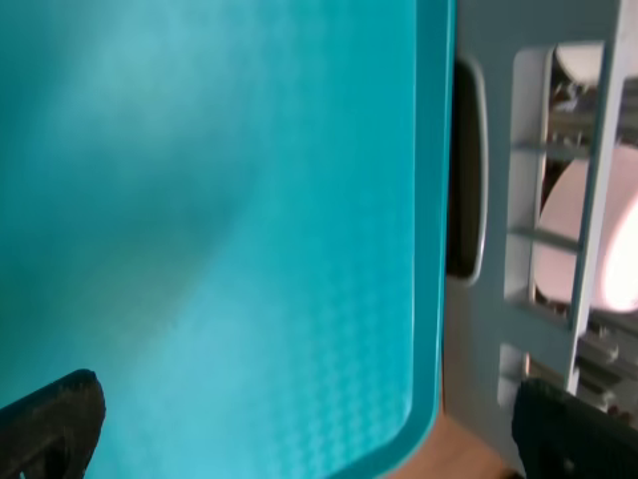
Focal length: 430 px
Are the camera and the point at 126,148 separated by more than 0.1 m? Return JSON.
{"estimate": true}

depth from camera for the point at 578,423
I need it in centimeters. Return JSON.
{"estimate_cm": 7}

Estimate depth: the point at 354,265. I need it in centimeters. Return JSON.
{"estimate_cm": 28}

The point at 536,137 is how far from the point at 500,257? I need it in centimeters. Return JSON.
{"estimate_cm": 8}

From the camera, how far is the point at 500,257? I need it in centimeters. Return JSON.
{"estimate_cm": 28}

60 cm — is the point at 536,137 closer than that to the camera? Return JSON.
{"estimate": true}

